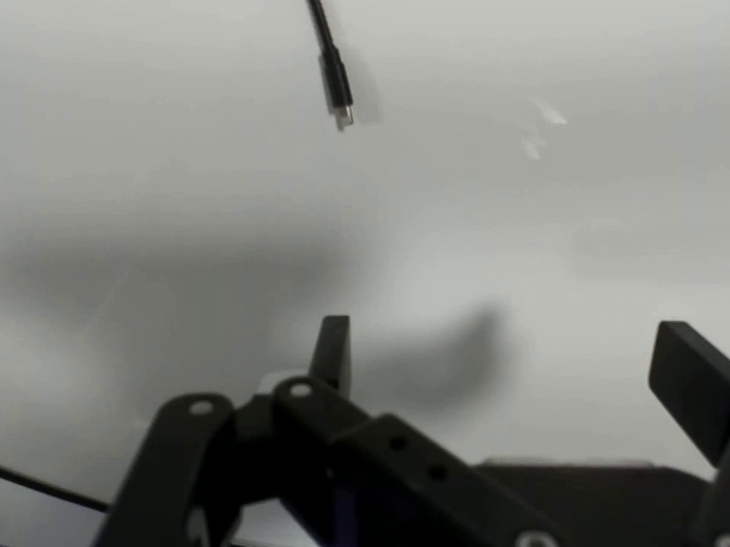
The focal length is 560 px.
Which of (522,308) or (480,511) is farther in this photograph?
(522,308)

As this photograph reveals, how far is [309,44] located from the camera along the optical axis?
0.198 m

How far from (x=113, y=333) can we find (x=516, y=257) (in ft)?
0.590

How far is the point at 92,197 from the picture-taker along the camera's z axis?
8.96 inches

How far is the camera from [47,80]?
20.8 centimetres

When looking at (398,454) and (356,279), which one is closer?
(398,454)

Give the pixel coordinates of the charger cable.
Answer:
(332, 61)

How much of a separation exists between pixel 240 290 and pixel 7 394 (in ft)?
0.415

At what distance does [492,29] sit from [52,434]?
27.1 cm

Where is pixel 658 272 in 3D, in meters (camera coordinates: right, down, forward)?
(0.126, -0.001, 0.233)

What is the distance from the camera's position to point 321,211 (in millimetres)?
226

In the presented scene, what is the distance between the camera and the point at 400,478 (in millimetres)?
83

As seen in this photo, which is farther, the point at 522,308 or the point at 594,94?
the point at 522,308

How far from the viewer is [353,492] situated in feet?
0.308

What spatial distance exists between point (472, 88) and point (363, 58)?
0.041 meters

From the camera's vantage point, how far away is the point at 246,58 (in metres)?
0.201

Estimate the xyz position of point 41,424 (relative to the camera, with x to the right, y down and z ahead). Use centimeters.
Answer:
(-15.5, 7.3, 28.1)

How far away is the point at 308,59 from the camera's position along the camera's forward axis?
0.200m
